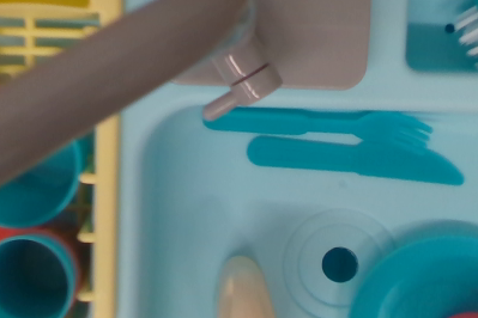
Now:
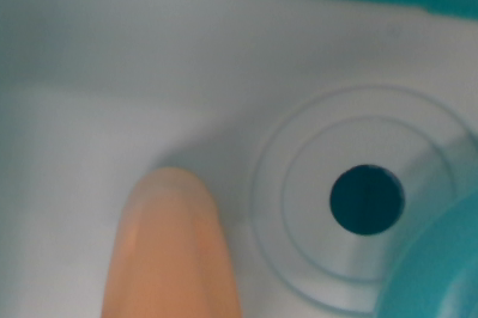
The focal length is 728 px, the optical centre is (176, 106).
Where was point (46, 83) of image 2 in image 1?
[181, 218]
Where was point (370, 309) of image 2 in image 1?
out of view
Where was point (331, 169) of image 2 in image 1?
[321, 250]
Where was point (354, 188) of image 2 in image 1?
[333, 259]
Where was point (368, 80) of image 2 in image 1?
[334, 207]
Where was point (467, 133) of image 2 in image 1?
[383, 229]
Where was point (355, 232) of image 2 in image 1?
[335, 281]
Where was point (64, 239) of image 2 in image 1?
[192, 295]
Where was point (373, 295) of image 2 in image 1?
[347, 313]
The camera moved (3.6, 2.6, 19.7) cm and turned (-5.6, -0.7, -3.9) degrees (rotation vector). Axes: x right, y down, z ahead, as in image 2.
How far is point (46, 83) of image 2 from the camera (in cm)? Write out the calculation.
Same point in image 1: (181, 218)
Lens distortion: small
With the camera's turn undone = (181, 218) rotated by (5.6, 0.7, 3.9) degrees = (185, 146)
Disparity in x = 185 - 46 = 139 px
Pixels from centre = 185 - 176 = 9 px
Depth = (focal length · move right - pixels from centre · move ahead) / disparity = (728 · 3.6 - 9 · 19.7) / 139 = (2620.8 - 177.3) / 139 = 2443.5 / 139 = 17.6 cm
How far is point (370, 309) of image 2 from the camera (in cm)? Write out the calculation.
Same point in image 1: out of view, so can't triangulate
Depth by eye ≈ 18.5 cm
